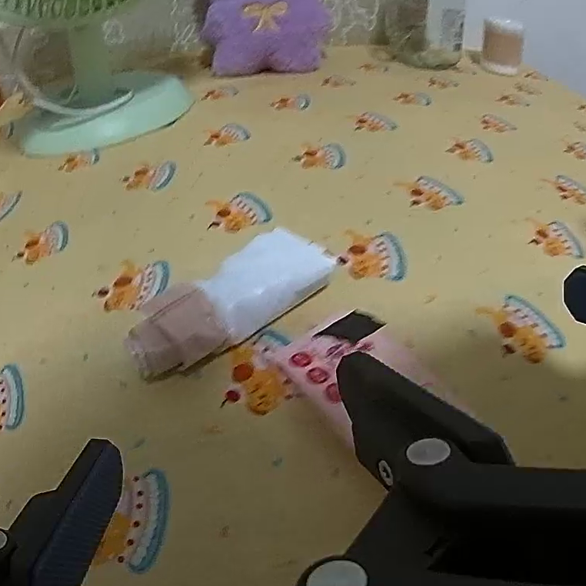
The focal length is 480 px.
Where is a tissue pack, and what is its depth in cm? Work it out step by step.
Position in the image: (238, 300)
Edges: (213, 274), (251, 337)
Apparent size = √((251 − 213)² + (337 − 274)²) = 74 px
Real size ≈ 3.0 cm
Depth = focal length × real size ÷ apparent size = 480 × 3.0 ÷ 74 = 19.5 cm
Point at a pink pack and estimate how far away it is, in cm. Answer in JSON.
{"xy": [314, 375], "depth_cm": 17.1}
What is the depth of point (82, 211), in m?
0.279
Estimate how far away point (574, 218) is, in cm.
25.3
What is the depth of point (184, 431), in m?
0.167
